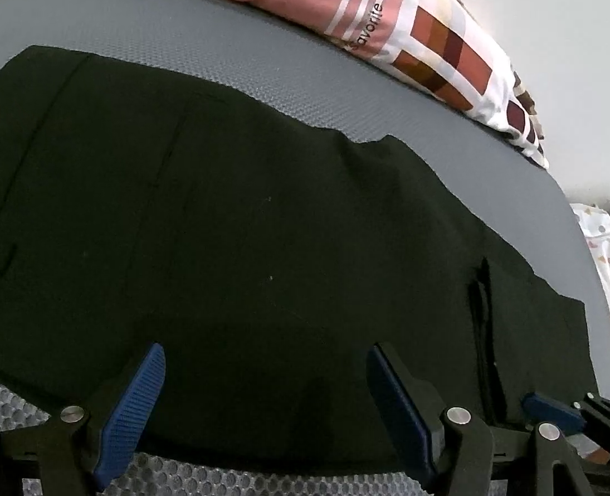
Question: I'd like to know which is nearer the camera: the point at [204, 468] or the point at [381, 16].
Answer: The point at [204, 468].

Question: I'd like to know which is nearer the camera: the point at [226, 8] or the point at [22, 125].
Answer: The point at [22, 125].

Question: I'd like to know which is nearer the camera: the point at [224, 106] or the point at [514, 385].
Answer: The point at [224, 106].

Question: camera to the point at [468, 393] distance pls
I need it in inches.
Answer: ~7.6 inches.

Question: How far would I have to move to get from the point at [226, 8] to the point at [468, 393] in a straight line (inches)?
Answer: ~18.5 inches.

